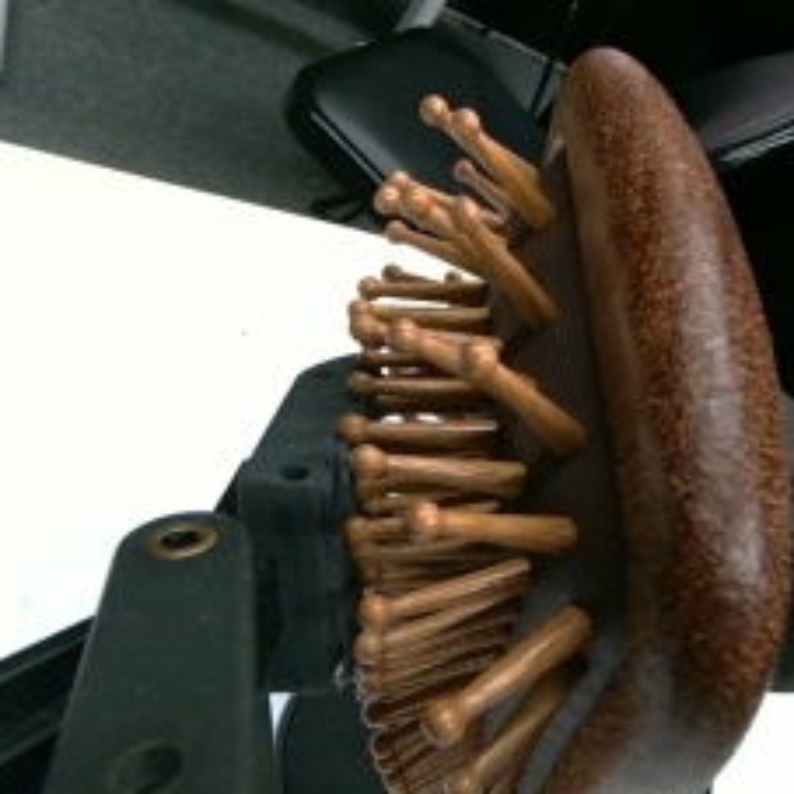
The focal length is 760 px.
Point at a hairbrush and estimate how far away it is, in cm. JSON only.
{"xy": [568, 529], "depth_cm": 7.7}
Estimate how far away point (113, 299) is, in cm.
29.4
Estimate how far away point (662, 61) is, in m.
1.25
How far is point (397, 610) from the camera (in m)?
0.08
